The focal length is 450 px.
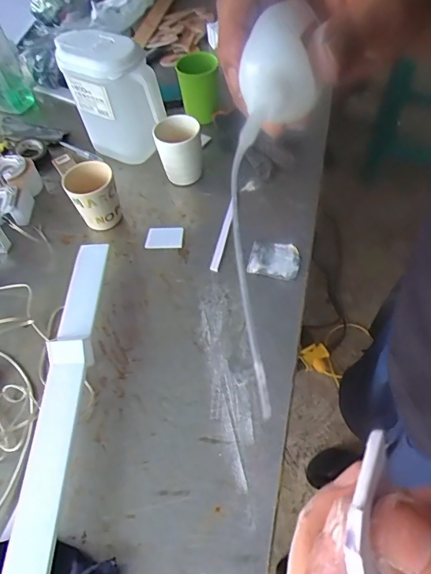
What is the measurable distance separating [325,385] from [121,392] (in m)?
0.911

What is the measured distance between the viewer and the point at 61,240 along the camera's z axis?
74.1cm

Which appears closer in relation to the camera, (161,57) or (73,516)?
(73,516)

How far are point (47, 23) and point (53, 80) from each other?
0.442 meters

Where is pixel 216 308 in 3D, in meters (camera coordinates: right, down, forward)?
(0.002, 0.030, 0.615)

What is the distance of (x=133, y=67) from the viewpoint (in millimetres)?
676

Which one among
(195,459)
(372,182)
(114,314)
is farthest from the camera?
(372,182)

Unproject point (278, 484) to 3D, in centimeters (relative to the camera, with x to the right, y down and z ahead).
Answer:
(6.7, 21.1, 48.1)

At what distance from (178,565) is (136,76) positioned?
2.132 feet

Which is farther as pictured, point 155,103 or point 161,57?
point 161,57

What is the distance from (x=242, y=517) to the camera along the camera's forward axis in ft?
1.516

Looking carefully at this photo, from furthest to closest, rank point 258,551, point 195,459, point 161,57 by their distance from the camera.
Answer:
point 161,57 > point 195,459 > point 258,551

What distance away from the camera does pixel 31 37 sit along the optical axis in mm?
1269

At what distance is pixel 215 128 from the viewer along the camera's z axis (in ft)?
2.759

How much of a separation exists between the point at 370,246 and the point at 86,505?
49.03 inches

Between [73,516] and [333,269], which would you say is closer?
[73,516]

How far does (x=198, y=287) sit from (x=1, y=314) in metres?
0.307

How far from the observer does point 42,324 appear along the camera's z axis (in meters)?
0.650

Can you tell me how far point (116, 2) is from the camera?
3.524ft

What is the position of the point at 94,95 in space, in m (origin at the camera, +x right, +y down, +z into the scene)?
(-0.196, -0.311, 0.731)

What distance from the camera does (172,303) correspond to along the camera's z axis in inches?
24.87

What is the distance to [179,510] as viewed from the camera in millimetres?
473

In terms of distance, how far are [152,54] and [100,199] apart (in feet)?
1.860
